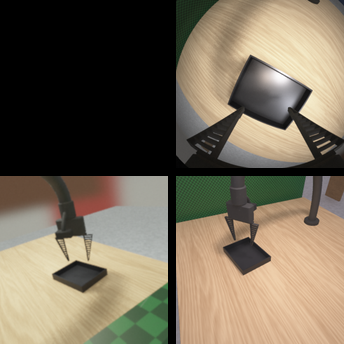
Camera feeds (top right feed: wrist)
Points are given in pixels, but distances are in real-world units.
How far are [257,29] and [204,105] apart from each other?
333 millimetres

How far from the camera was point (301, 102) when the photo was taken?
0.607 ft

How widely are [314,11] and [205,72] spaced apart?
1.596ft

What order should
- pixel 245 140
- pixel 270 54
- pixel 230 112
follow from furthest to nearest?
1. pixel 245 140
2. pixel 230 112
3. pixel 270 54

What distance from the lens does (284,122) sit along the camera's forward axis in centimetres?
20.9

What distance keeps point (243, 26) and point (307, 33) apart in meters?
0.21

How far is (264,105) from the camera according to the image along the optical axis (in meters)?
0.21

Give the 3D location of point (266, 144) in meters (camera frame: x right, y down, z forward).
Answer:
(0.021, 0.259, 0.241)

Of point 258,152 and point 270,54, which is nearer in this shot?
point 270,54

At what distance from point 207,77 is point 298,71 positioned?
29.5 centimetres

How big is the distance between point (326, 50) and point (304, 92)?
170mm

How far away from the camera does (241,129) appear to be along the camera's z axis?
0.23 m

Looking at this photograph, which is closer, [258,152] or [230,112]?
[230,112]

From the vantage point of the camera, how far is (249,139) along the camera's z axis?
0.793ft

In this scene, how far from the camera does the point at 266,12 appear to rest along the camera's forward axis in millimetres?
161

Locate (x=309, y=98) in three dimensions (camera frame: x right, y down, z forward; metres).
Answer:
(0.154, 0.048, 0.194)

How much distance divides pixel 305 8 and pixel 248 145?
62.3 centimetres

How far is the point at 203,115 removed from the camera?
9.69 inches

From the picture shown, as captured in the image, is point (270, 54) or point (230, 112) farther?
point (230, 112)

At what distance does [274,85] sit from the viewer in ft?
0.64

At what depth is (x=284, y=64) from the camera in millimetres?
186

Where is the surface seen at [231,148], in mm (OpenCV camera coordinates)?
(-769, 1642, 1301)

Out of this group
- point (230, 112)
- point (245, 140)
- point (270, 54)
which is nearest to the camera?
point (270, 54)
